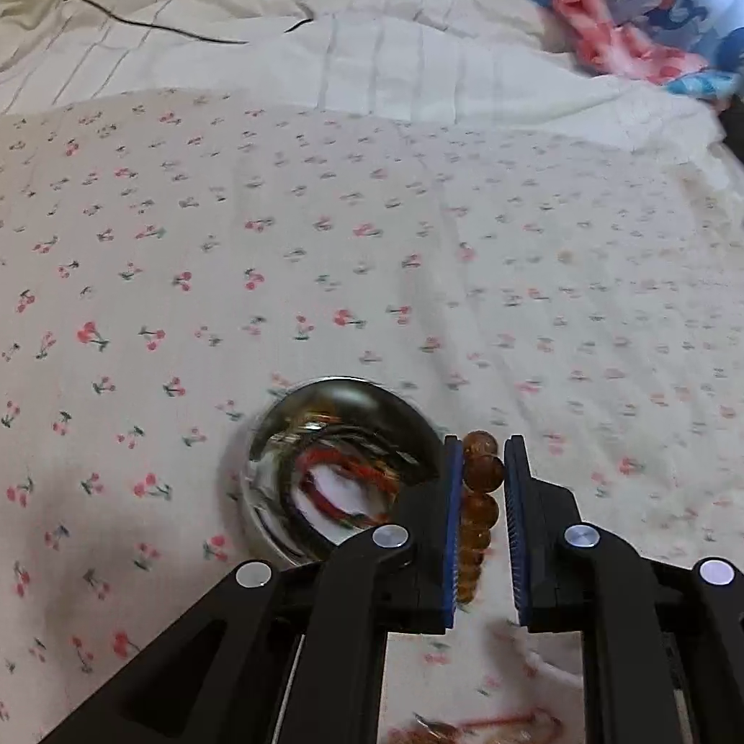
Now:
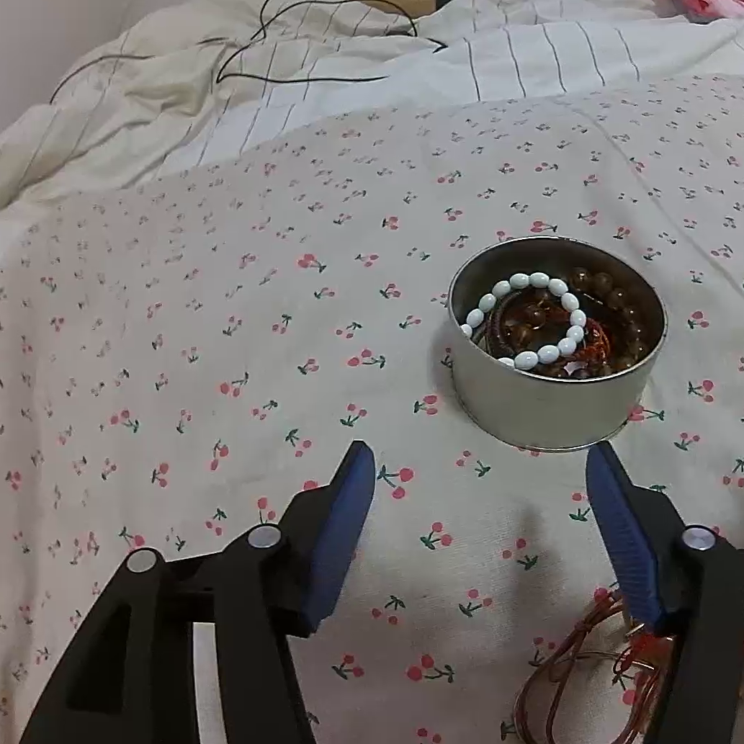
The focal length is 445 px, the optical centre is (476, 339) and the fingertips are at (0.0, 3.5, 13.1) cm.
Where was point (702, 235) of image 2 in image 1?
[514, 358]
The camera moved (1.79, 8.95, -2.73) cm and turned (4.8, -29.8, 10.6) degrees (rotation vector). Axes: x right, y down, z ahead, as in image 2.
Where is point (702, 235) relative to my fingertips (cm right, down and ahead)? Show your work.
In image 1: (514, 358)
Lens distortion: too large to triangulate
Estimated depth ≈ 27.2 cm
Right of the camera ≈ 15.6 cm
Down from the camera ≈ -7.1 cm
Offset = (right, down, depth) - fingertips = (15.6, -7.1, 27.2) - (0.0, 3.5, 13.1) = (15.6, -10.6, 14.1) cm
Would closing now pinch that exact spot? no
